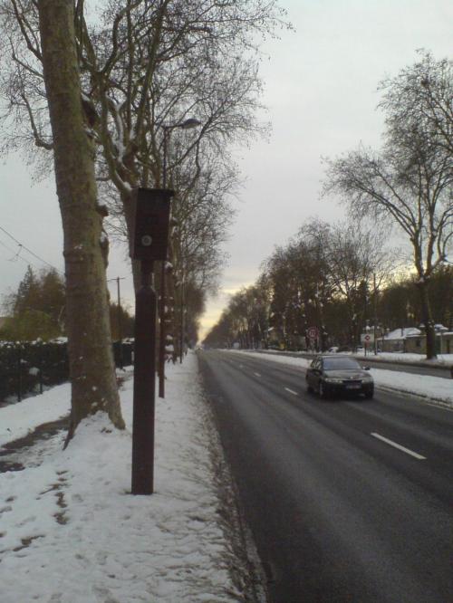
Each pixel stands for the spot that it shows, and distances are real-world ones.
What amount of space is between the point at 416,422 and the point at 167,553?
9.25 metres

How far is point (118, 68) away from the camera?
15320 millimetres

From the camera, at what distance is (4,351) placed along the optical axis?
1633cm

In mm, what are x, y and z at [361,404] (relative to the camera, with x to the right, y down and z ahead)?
(4005, 3061, 15938)

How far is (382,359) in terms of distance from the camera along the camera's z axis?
44125 mm

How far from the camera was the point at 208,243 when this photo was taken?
42.8m

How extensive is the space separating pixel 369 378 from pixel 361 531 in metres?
12.6

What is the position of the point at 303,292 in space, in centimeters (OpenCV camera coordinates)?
(1034, -116, 7231)

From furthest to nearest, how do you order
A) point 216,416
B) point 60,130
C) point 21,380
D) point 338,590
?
point 21,380 > point 216,416 > point 60,130 > point 338,590

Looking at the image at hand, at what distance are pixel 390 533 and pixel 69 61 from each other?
7.52 meters

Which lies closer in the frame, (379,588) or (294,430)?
(379,588)

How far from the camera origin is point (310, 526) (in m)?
5.58

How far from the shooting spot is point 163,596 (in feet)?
12.0

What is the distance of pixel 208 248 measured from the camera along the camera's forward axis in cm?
4459

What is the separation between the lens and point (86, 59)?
14.2 meters

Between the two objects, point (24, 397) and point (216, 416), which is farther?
point (24, 397)

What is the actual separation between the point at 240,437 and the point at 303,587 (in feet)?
21.7

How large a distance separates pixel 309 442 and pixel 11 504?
238 inches

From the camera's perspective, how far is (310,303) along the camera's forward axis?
72.4m

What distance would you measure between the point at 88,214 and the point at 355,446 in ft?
20.0

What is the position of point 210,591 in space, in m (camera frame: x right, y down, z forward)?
(-0.11, 2.06, 3.80)

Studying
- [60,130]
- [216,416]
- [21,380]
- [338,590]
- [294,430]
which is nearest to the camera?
[338,590]
